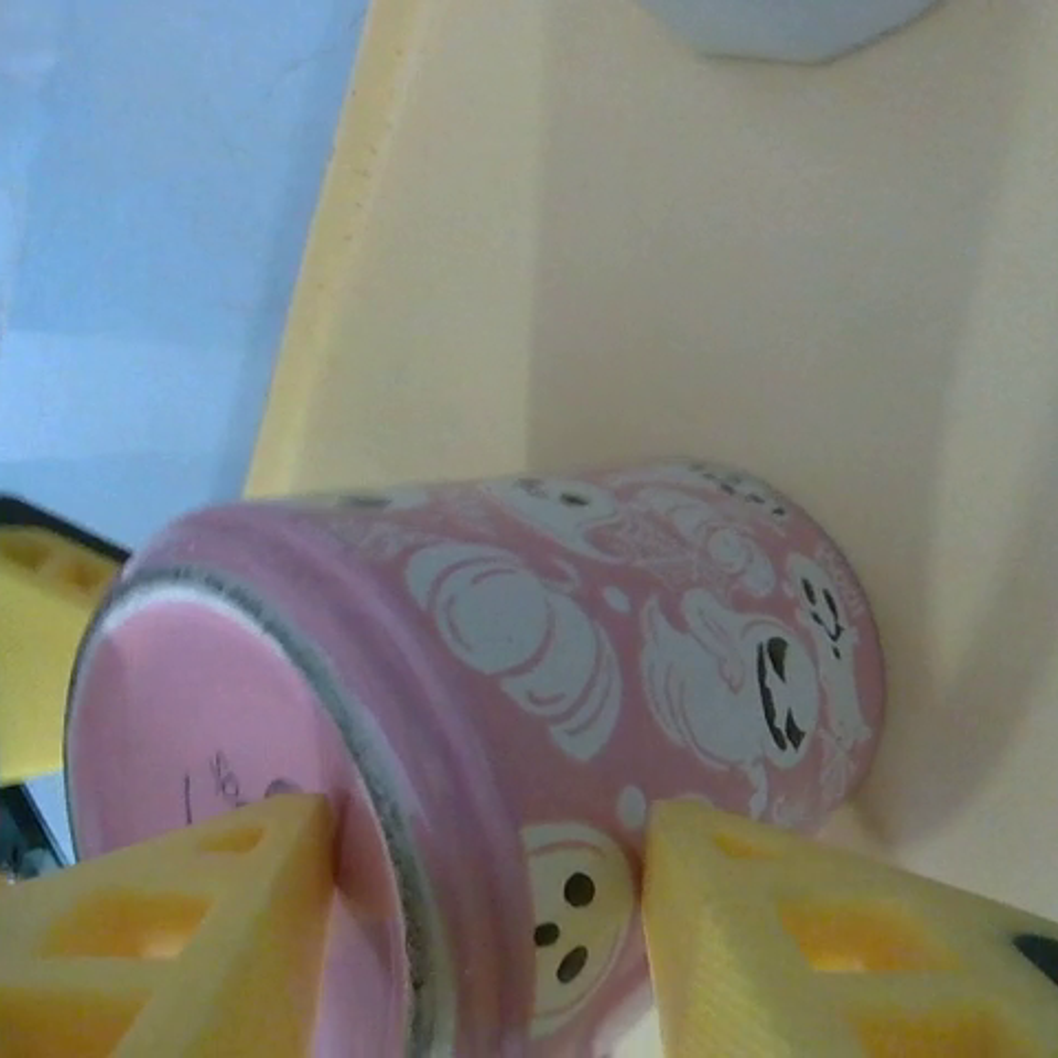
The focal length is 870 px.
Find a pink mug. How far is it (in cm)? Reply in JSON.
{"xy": [499, 666], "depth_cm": 8.6}
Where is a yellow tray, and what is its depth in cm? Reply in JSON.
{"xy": [882, 281], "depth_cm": 15.5}
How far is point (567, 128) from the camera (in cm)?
19.4
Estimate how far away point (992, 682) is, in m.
0.15
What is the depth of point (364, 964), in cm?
8.5
